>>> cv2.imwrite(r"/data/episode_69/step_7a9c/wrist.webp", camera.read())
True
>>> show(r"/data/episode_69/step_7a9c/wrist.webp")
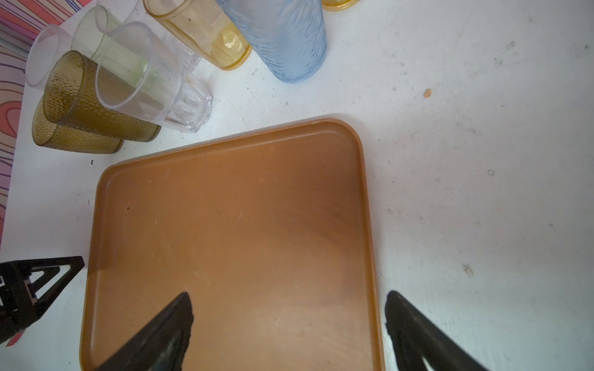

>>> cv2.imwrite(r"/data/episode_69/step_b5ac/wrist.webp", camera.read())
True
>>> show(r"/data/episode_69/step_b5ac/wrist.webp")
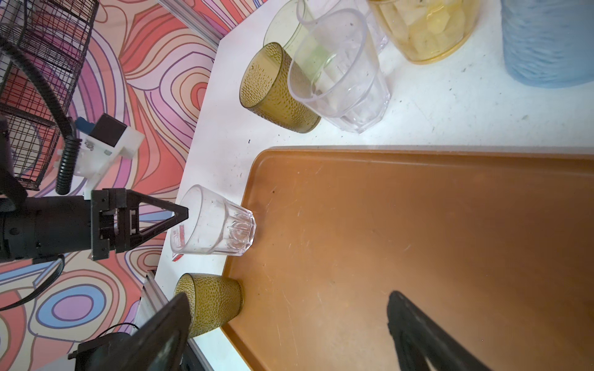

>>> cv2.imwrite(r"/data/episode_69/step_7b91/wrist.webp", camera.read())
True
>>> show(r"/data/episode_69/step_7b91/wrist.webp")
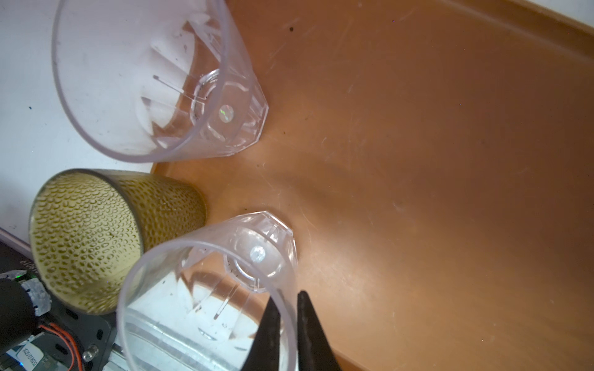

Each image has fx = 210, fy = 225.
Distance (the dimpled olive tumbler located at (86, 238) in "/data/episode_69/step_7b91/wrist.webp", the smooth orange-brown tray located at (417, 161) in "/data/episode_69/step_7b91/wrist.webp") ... 23 cm
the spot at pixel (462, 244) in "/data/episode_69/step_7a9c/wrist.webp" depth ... 16 cm
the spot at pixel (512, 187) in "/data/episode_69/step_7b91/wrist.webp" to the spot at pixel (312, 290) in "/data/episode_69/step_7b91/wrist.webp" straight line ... 16 cm
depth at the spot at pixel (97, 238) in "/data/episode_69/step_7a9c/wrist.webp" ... 31 cm
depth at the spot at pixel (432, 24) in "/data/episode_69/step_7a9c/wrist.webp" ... 19 cm
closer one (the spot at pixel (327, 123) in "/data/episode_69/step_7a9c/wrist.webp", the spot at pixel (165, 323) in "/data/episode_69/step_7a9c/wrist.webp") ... The spot at pixel (165, 323) in "/data/episode_69/step_7a9c/wrist.webp"
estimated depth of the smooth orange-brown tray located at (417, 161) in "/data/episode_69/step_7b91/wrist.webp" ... 15 cm
